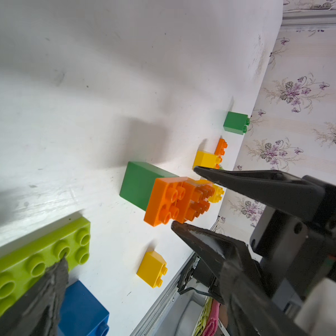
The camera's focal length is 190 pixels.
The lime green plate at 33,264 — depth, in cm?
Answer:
Approximately 9.7 centimetres
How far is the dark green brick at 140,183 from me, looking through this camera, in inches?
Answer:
Approximately 6.3 inches
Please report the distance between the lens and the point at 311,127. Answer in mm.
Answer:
Approximately 732 millimetres
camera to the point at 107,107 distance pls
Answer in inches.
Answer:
Approximately 4.9 inches
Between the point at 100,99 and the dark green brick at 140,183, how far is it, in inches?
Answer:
Approximately 2.8 inches
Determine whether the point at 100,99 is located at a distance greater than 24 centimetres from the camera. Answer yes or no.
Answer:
No
